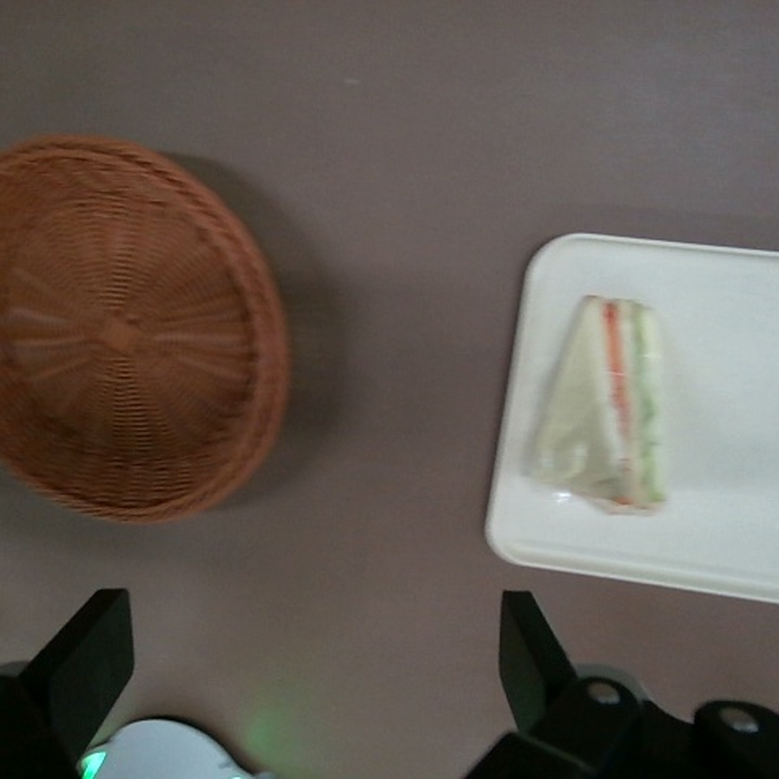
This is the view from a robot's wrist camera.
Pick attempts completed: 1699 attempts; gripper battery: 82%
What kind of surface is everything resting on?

A plain greyish-brown flat surface

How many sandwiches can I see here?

There is one sandwich.

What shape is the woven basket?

Round

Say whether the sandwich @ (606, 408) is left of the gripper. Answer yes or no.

no

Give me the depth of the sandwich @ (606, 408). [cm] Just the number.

46.9

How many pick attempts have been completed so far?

1699 attempts

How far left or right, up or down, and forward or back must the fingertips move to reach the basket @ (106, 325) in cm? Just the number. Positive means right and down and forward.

[-19.7, -5.3, 35.8]

